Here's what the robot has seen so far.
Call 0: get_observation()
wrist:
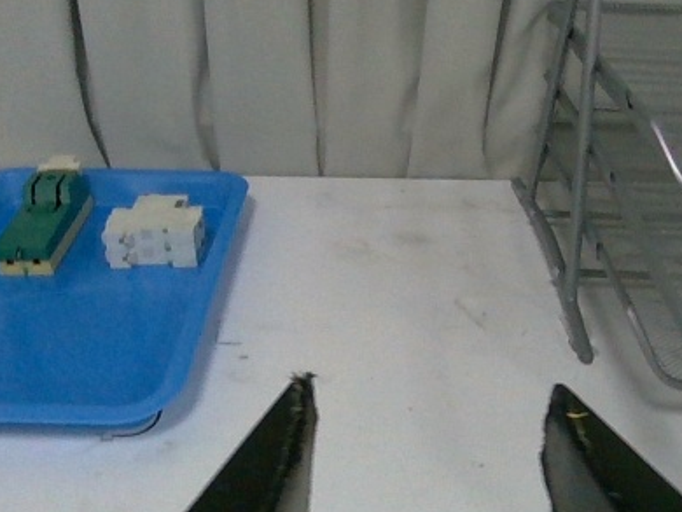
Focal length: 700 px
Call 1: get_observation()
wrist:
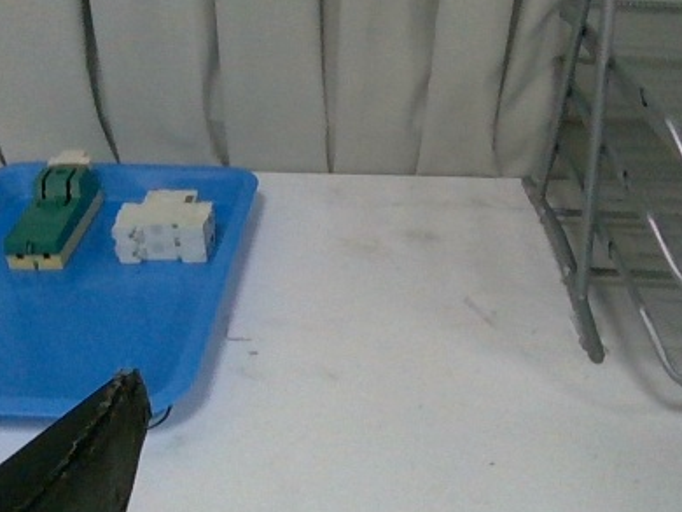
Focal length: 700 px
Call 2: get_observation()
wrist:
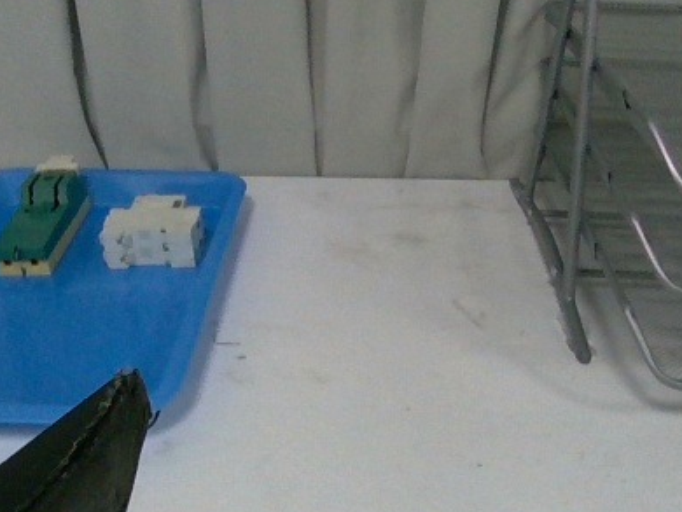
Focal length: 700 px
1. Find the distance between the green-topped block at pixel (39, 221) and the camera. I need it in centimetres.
59.1 cm
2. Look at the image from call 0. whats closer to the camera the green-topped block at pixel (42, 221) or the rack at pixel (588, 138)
The rack
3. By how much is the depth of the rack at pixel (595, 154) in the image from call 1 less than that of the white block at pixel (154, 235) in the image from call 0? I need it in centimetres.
7.7 cm
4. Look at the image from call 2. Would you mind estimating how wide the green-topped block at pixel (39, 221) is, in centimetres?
5.5 cm
